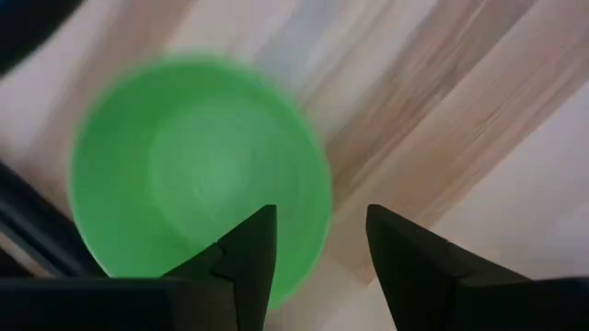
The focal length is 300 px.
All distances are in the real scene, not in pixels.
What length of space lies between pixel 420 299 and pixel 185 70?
12.4cm

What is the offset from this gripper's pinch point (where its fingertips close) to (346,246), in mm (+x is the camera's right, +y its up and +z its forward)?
(18, -25, 58)

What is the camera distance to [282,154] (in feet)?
0.520

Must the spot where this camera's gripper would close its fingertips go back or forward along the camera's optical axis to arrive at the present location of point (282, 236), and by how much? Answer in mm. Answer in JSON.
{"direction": "forward", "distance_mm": 50}

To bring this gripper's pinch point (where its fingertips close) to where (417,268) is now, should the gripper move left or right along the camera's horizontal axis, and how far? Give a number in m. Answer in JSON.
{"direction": "right", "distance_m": 0.019}

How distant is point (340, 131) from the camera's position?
157 mm

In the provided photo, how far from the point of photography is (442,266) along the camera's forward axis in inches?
2.46

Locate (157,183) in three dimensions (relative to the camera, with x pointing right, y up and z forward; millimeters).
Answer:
(-76, -8, 163)

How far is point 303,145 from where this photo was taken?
0.502 ft

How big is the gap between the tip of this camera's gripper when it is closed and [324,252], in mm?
67

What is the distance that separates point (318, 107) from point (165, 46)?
0.090 metres

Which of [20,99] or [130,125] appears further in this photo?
[20,99]

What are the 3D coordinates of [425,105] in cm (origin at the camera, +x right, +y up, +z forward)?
(6.5, 3.2, 15.0)

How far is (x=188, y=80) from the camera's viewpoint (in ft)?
0.455

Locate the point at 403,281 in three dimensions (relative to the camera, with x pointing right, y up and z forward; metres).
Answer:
(0.028, -0.030, 0.078)

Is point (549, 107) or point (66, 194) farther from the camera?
point (66, 194)

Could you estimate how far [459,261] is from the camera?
6.5 centimetres

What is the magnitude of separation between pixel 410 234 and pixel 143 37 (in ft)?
0.546

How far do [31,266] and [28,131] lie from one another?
86 mm

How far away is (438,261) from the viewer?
2.54 inches

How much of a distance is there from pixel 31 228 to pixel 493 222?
267mm

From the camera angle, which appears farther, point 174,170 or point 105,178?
point 174,170

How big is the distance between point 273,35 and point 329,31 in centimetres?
2.9

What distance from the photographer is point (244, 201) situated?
0.541 feet

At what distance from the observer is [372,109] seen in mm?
153
